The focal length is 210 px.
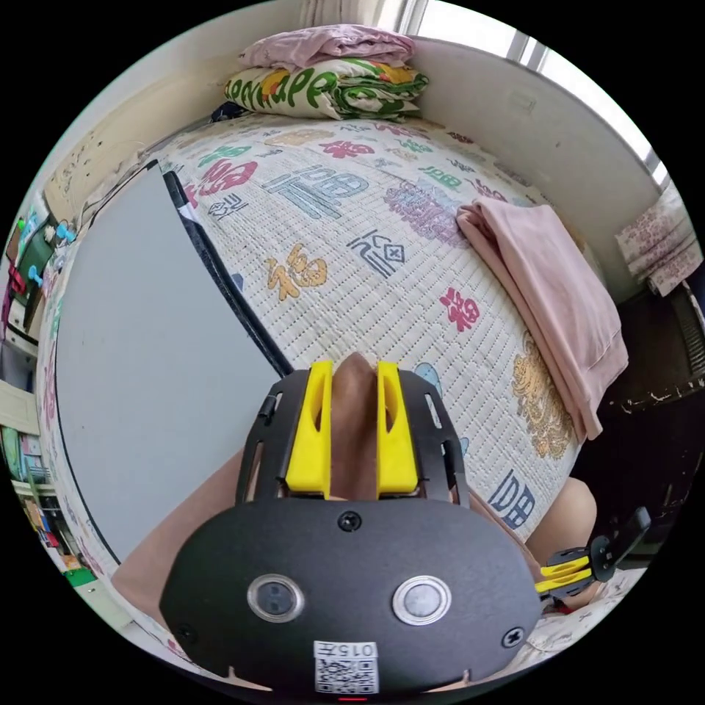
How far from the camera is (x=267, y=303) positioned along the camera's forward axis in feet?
0.692

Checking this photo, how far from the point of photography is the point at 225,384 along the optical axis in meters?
0.175

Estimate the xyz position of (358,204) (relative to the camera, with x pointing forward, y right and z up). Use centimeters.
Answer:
(27.9, 0.7, 25.1)

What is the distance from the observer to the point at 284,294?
0.711ft

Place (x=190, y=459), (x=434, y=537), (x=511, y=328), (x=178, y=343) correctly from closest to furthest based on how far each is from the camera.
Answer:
(x=434, y=537)
(x=190, y=459)
(x=178, y=343)
(x=511, y=328)

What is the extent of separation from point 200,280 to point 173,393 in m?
0.139

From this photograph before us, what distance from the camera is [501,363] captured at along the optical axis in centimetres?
22.4

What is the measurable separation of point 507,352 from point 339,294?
228 mm

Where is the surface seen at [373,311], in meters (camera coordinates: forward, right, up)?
(0.223, 0.021, 0.053)

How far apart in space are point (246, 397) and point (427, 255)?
28.3 cm

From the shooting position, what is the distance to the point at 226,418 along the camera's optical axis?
15.9cm

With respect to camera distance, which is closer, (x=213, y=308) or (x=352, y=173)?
(x=213, y=308)

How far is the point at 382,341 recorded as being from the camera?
214 mm

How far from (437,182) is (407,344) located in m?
0.427

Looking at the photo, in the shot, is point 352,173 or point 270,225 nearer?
point 270,225

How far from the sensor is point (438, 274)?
250 millimetres

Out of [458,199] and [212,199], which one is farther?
[458,199]

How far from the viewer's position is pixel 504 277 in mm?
255

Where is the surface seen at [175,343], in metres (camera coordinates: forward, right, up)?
(0.179, -0.201, 0.019)

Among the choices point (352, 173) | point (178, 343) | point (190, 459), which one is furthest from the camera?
point (352, 173)

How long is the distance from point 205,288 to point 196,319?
41 millimetres

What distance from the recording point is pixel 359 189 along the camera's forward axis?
0.295 meters

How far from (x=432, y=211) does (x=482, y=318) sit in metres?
0.219
